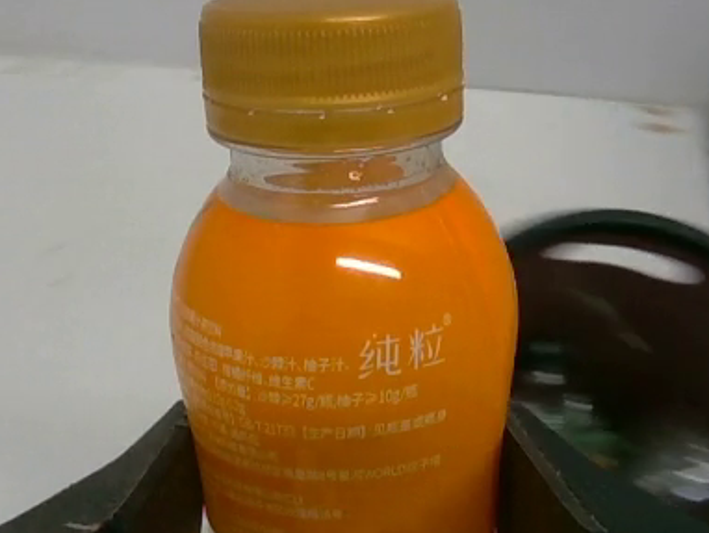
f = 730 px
<question>What is the distance between the camera and the dark brown bin @ (695, 409) (m)? Reply in plain English.</question>
<answer>It's 0.356 meters away.</answer>
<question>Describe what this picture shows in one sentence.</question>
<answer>A clear bottle of orange liquid with a gold-coloured cap and white Chinese text stands between dark gripper fingers, with a blurry dark round container behind it on a pale surface.</answer>
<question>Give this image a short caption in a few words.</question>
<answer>Bottled orange drink in a gripper</answer>
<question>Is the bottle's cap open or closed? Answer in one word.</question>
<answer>Closed</answer>
